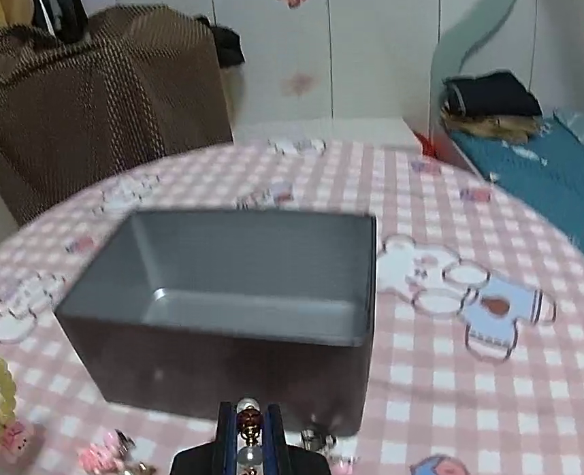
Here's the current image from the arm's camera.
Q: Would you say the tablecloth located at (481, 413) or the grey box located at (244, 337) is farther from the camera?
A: The tablecloth, it's more distant.
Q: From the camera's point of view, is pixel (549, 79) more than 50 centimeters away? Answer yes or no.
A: yes
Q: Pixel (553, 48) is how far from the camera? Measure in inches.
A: Its depth is about 50.4 inches.
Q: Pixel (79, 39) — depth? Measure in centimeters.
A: About 119.0 centimeters from the camera.
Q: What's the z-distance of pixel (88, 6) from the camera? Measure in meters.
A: Depth: 1.208 meters.
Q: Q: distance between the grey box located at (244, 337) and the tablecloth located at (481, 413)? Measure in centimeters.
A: roughly 13.1 centimeters
